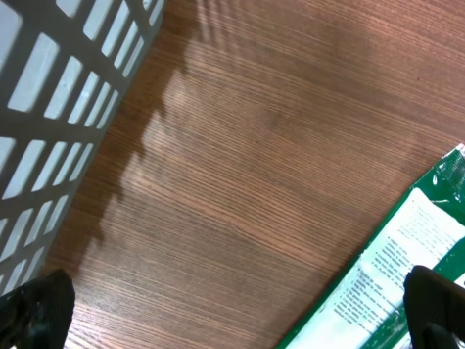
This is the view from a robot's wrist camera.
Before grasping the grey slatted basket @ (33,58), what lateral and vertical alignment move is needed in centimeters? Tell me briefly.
6.5 cm to the left and 6.1 cm up, roughly.

